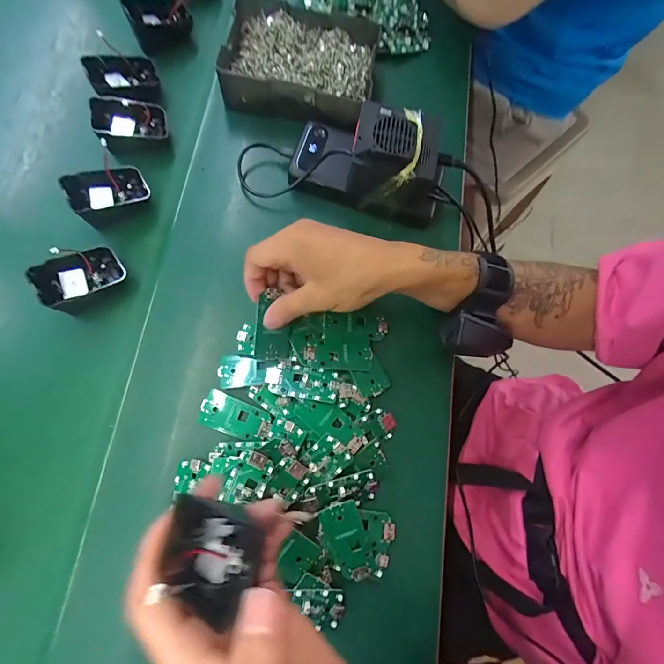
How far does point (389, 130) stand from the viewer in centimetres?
31.9

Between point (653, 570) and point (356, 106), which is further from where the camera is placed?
point (356, 106)

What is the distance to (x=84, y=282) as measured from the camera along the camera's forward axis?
336 mm

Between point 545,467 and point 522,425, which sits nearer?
point 545,467

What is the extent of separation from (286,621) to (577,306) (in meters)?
0.325

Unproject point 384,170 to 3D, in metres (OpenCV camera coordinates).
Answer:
(0.047, -0.145, 0.324)

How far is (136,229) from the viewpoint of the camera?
0.369m

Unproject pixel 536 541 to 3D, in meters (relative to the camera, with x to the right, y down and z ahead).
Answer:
(0.208, 0.213, 0.367)

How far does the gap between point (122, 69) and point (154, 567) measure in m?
0.481

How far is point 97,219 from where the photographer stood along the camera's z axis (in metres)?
0.360

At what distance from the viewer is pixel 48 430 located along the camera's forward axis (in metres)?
0.339

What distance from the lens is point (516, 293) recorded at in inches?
12.44

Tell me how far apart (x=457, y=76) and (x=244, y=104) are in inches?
12.09

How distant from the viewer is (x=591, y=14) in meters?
0.438

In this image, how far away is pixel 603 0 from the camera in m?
0.420

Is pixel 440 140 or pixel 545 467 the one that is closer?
pixel 545 467

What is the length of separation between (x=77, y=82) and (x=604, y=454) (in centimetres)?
67.4

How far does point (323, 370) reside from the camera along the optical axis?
32.9cm

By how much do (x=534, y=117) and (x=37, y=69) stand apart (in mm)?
686

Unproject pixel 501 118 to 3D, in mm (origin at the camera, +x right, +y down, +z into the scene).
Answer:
(272, -343, 580)

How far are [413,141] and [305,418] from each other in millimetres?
261

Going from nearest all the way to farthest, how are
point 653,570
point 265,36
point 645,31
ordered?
1. point 653,570
2. point 265,36
3. point 645,31

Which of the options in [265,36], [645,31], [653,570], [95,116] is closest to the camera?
[653,570]
